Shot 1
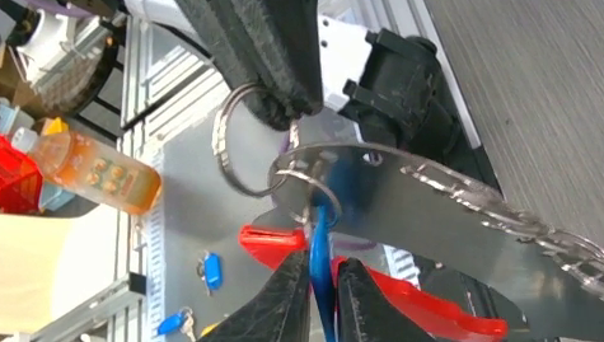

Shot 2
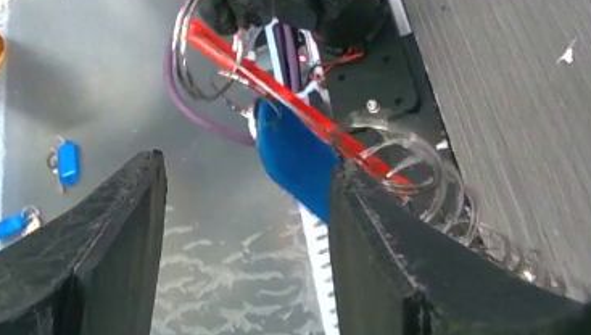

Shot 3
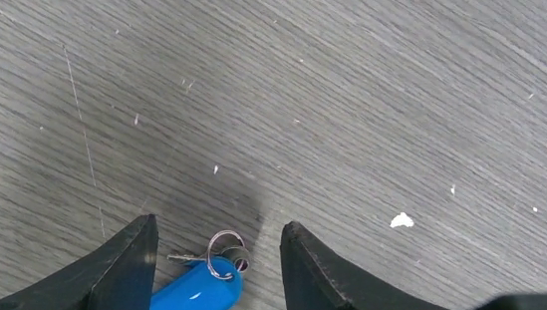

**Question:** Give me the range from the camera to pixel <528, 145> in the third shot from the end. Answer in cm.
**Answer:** 49.8 cm.

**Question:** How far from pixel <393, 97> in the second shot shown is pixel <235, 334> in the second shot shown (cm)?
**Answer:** 22.3 cm.

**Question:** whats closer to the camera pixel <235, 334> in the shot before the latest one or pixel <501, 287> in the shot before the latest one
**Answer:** Pixel <501, 287> in the shot before the latest one.

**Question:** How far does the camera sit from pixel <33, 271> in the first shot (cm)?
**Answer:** 169.6 cm.

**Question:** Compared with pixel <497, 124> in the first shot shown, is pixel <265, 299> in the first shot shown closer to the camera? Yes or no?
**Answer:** Yes.

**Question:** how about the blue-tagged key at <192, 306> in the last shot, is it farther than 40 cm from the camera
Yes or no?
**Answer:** No.

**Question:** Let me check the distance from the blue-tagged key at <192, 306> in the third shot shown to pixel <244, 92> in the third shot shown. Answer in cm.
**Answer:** 8.3 cm.

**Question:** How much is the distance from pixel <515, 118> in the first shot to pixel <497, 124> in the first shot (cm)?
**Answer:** 1.8 cm.

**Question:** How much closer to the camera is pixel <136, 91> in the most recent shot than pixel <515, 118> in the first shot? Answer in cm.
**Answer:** 36.4 cm.

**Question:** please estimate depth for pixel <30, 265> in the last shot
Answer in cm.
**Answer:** 14.3 cm.

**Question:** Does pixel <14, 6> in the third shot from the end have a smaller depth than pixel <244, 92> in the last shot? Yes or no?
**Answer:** No.

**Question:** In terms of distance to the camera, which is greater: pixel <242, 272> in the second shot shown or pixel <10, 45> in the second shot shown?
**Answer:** Pixel <10, 45> in the second shot shown.

